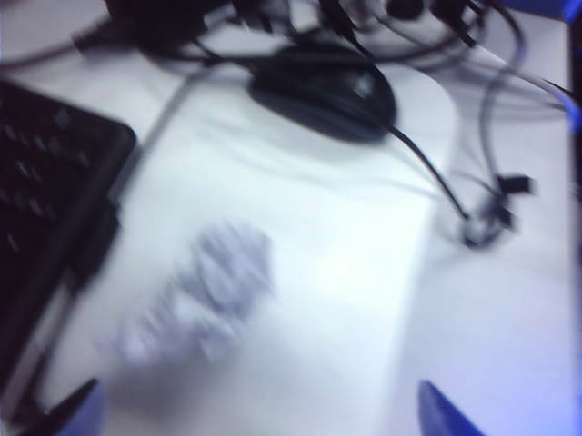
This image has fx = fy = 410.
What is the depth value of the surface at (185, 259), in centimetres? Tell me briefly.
I'd say 24.7 cm.

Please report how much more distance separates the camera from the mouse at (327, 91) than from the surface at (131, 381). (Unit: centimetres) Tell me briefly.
The gap is 5.1 cm.

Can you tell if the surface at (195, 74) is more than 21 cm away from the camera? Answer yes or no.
yes

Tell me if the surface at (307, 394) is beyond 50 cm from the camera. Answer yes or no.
no

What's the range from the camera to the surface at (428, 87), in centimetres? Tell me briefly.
Estimated at 32.0 cm.

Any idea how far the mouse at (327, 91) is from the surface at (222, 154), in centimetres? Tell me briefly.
It comes to 8.2 cm.

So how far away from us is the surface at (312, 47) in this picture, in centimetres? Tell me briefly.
About 29.5 cm from the camera.

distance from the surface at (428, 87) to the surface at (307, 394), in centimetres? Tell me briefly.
My estimate is 24.0 cm.

